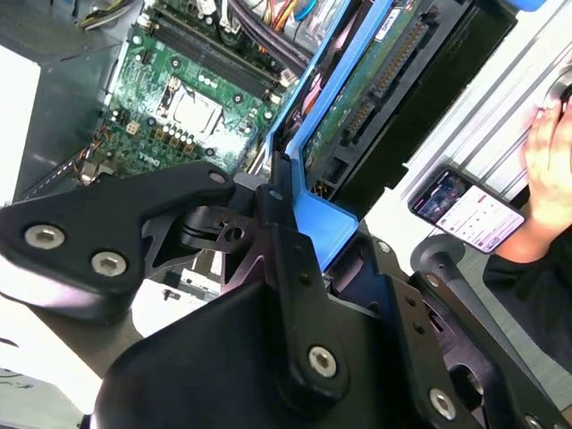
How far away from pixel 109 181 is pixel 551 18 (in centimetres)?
48.1

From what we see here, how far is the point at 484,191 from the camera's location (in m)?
0.47

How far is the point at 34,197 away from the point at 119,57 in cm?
17.2

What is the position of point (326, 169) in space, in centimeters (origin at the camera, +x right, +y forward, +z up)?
(1.5, 13.0, 1.6)

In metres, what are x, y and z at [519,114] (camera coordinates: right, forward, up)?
(0.286, 0.427, 0.119)

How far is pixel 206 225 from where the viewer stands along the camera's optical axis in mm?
111

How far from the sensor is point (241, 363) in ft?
0.21

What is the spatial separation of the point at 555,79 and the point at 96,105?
0.53m

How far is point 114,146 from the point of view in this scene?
1.391 ft

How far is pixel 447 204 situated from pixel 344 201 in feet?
1.30

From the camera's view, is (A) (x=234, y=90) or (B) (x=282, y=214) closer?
(B) (x=282, y=214)

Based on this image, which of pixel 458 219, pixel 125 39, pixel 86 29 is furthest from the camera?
pixel 458 219

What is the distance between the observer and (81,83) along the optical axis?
0.33 metres

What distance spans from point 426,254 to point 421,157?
0.508 feet

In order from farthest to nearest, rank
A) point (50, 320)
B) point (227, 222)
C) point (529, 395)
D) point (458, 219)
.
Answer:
point (458, 219)
point (227, 222)
point (529, 395)
point (50, 320)

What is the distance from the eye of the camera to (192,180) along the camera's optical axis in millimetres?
102

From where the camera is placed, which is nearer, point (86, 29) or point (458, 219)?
point (86, 29)

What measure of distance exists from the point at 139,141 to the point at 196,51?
129 mm

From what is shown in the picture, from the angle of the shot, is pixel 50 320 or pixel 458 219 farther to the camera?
pixel 458 219

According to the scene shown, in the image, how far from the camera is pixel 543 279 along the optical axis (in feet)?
1.70

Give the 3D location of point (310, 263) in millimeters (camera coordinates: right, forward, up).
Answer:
(6, 89, -13)

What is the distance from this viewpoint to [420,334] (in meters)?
0.09

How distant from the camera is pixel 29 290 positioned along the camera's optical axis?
62 mm
